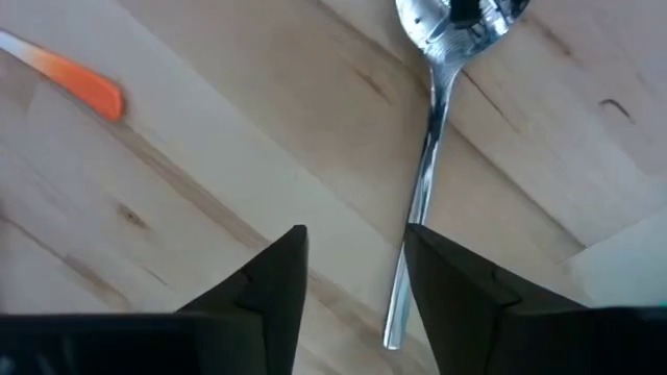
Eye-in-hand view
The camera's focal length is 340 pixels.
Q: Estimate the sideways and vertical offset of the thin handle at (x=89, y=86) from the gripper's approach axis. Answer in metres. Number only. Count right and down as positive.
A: [-0.118, -0.045]
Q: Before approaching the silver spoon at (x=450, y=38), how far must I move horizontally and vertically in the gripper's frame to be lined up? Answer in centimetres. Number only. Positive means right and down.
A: [2.7, -6.2]
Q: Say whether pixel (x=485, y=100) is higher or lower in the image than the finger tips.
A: higher
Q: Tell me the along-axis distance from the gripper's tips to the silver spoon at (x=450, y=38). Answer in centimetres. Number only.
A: 2.1
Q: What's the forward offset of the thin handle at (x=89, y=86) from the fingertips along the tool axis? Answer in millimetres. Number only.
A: 59
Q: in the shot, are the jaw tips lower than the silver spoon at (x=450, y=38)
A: yes
